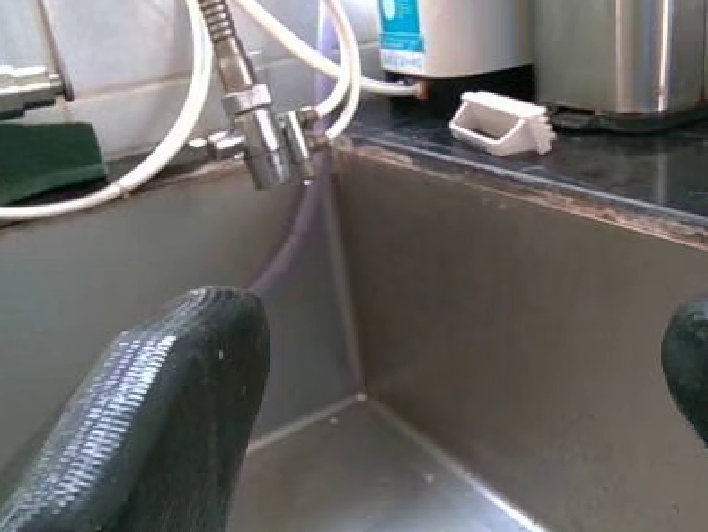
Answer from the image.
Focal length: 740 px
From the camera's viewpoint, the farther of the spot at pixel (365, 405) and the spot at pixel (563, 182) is the spot at pixel (365, 405).
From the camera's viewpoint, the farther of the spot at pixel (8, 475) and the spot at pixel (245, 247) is the spot at pixel (245, 247).
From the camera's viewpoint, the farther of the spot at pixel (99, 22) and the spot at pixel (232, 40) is the spot at pixel (99, 22).
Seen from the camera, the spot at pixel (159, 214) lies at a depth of 46.7 centimetres.
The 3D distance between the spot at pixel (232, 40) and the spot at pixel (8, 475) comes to 32.4 centimetres.
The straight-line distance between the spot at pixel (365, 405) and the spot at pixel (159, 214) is 22.1 centimetres.
